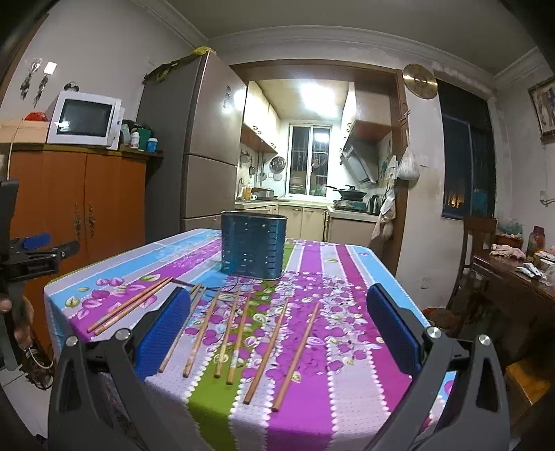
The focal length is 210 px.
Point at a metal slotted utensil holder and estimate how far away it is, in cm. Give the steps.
Position in the image: (253, 238)
Endpoints: (222, 242), (284, 248)
Span in the image = sqrt((284 - 222)^2 + (248 - 242)^2) = 62 px
Physical span: about 14.1 cm
Depth = focal length * physical span / span in the image = 210 * 14.1 / 62 = 47.8 cm
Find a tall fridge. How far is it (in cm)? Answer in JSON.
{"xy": [193, 110], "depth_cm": 96.8}
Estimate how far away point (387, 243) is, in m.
1.644
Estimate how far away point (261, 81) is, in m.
2.182
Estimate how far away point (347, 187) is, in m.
2.774
